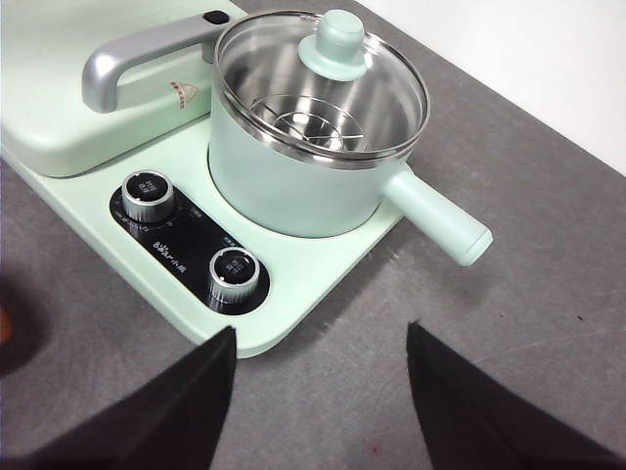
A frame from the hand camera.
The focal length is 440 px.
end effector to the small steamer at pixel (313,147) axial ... 16.6 cm
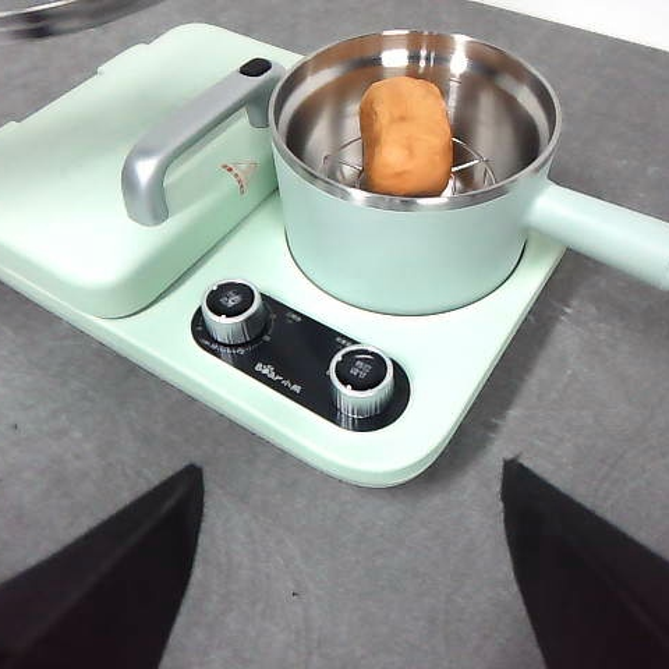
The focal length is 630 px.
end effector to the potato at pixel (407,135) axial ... 24.5 cm
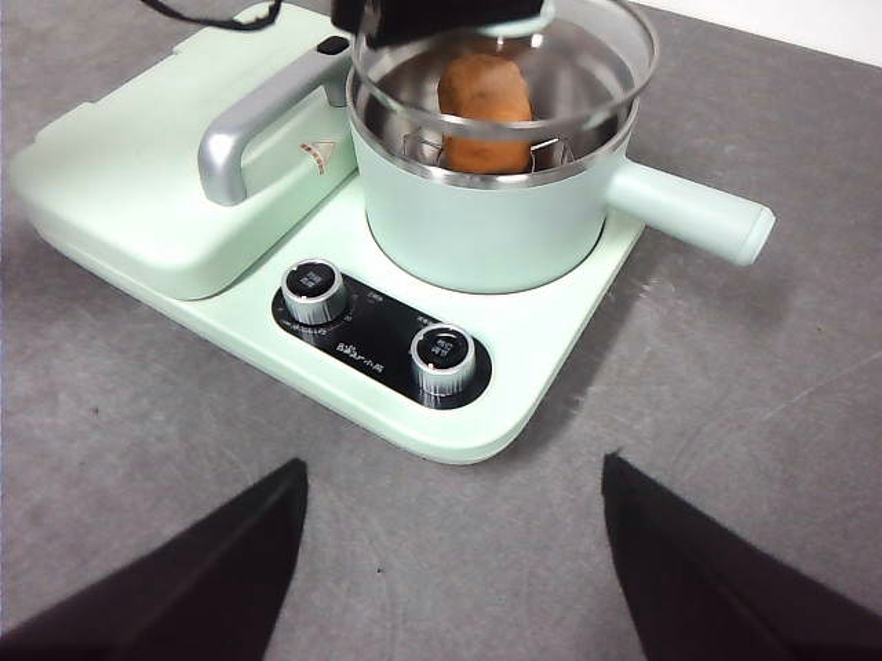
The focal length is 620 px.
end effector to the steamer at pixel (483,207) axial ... 20.3 cm
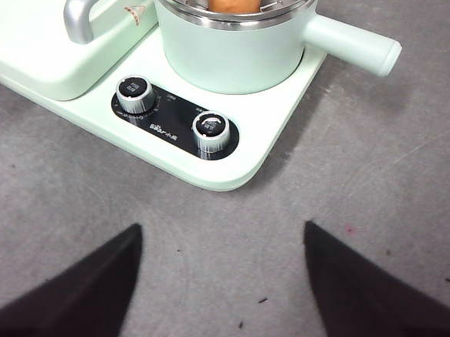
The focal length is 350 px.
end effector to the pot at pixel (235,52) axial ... 20.8 cm
